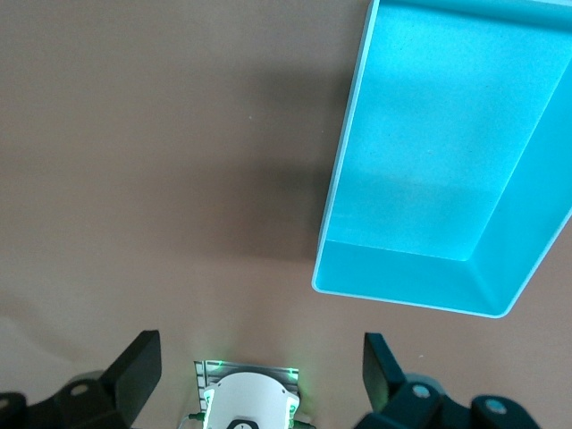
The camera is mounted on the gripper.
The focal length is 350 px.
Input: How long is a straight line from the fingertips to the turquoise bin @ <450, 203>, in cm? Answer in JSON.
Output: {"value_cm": 37.3}
